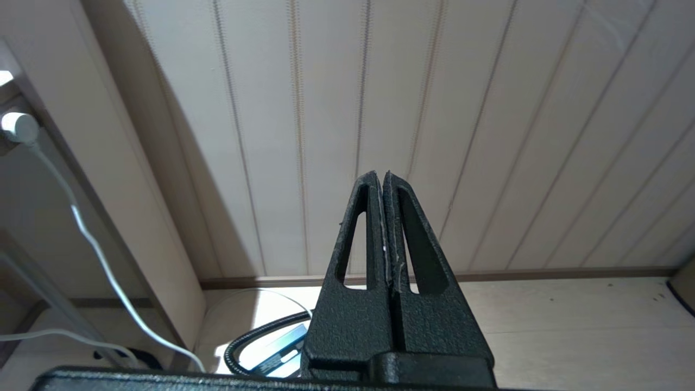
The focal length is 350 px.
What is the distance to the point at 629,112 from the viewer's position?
2.542 feet

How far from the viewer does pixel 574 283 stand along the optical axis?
1.196 metres

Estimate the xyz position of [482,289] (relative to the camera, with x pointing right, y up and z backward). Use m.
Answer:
(0.441, -0.315, -1.168)

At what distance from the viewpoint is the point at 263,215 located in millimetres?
967

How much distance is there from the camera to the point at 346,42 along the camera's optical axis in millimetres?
660

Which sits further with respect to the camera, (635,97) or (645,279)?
(645,279)

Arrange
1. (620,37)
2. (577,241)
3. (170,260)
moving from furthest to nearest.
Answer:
(577,241) → (170,260) → (620,37)

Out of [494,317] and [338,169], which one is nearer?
[338,169]

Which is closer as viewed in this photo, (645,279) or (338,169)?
(338,169)

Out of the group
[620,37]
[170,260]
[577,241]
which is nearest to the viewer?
[620,37]

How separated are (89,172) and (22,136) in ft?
0.445

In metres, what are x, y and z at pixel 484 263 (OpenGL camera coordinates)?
(0.442, -0.224, -1.157)

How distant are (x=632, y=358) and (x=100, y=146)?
4.773 ft

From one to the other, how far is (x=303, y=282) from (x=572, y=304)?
0.885 meters

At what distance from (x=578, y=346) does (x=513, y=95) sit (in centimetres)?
81.0

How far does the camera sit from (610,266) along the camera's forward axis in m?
1.205

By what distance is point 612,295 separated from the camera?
1172 mm

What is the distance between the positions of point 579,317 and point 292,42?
1.175 meters

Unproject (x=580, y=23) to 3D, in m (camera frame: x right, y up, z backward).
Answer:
(0.424, 0.317, -0.643)

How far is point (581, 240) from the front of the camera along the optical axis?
3.579 ft

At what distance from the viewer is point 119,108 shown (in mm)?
660

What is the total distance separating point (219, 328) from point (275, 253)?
0.277 m

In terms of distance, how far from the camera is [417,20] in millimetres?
636
